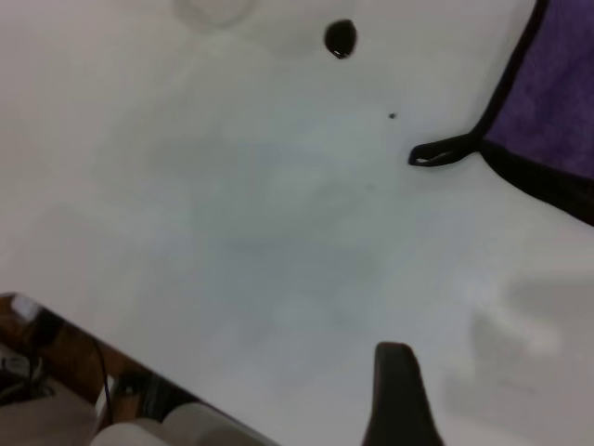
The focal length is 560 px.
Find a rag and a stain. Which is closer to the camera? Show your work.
Rag: at (557, 103), depth ≈ 36.5 cm
Stain: at (341, 38), depth ≈ 43.8 cm
Depths: 36.5 < 43.8
Closer: rag
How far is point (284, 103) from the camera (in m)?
0.444
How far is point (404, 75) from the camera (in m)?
0.416
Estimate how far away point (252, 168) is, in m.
0.444
